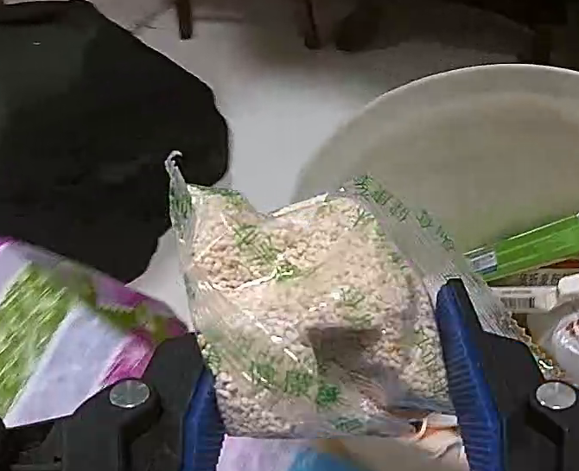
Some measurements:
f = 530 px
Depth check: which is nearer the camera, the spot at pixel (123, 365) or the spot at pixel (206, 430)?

the spot at pixel (206, 430)

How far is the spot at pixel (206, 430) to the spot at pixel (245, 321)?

2.0 cm

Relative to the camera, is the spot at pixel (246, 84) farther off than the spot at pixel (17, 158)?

yes

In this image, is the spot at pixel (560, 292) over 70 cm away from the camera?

no

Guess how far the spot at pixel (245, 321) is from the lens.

9.0 cm

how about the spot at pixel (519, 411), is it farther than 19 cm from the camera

no

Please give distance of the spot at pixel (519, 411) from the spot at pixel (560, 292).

27.7 cm

